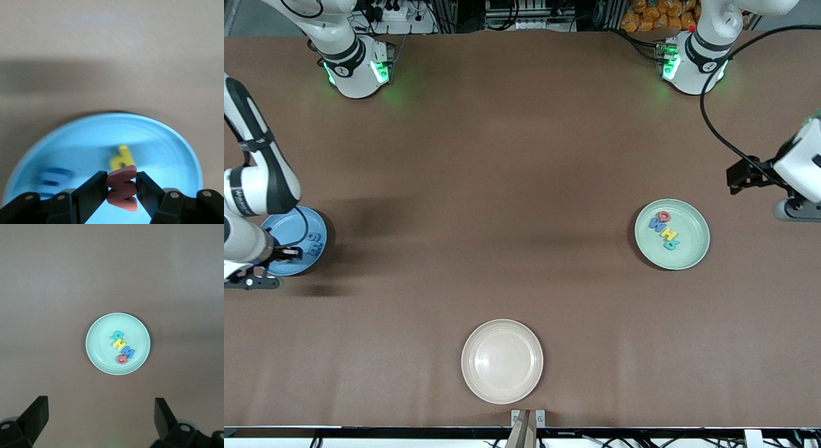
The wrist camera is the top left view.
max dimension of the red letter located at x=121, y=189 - 3.1 cm
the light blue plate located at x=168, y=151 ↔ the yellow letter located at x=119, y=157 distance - 5.5 cm
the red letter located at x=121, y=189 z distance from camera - 14.2 cm
